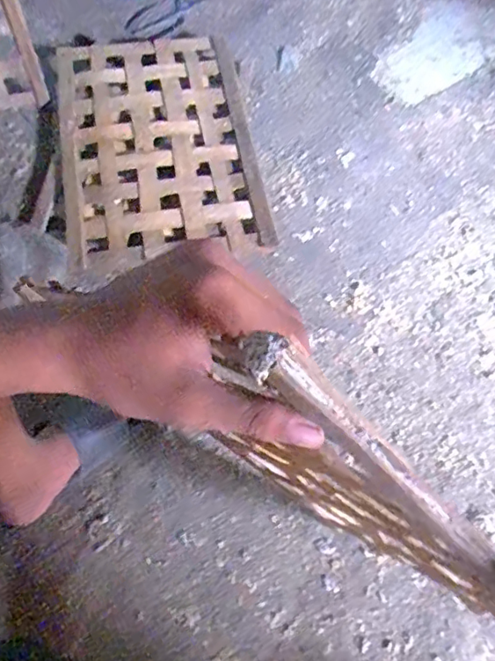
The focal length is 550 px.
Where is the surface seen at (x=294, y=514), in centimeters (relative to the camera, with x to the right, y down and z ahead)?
(6.4, 25.4, 75.3)

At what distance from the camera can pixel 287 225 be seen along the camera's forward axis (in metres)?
0.99

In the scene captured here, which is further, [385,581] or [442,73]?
[442,73]

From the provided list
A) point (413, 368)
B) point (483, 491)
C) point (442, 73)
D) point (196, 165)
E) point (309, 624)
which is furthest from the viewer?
point (442, 73)

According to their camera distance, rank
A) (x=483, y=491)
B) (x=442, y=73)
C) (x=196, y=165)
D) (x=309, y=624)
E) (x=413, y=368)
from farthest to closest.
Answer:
(x=442, y=73) → (x=196, y=165) → (x=413, y=368) → (x=483, y=491) → (x=309, y=624)

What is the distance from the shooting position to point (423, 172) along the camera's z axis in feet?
3.51

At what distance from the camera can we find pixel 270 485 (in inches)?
30.16

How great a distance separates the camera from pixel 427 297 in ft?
3.10

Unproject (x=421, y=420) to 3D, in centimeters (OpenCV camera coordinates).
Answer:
(26.3, 13.7, 84.0)

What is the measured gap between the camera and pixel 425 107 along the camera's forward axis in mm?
1129

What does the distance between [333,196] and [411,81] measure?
33.9 cm

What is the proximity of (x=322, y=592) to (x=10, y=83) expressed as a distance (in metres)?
1.01

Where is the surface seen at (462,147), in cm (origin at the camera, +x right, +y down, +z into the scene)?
(41.0, -34.9, 109.5)

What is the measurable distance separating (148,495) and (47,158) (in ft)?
2.12

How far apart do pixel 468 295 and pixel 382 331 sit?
0.17m

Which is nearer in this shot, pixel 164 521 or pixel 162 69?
pixel 164 521

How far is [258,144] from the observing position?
1053mm

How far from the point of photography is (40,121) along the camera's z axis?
1.07 meters

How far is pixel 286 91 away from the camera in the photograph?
1.15m

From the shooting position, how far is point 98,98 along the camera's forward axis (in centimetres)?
104.3

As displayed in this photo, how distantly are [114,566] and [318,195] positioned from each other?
0.71 m

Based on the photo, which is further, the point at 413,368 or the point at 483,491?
the point at 413,368

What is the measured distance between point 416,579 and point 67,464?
1.589 ft
